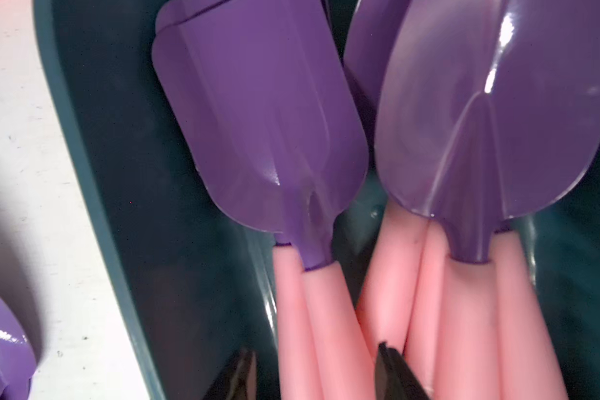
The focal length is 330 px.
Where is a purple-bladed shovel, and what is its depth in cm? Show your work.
Pixel: (497, 92)
Edge pixels: (378, 168), (575, 183)
Apparent size = sqrt((575 - 378)**2 + (183 - 168)**2) = 198 px
Physical size ~ 6.2 cm
Depth = focal length * physical size / apparent size = 330 * 6.2 / 198 = 10.3 cm
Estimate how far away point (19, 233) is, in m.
0.175
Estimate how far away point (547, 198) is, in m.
0.108
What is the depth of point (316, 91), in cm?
11.3
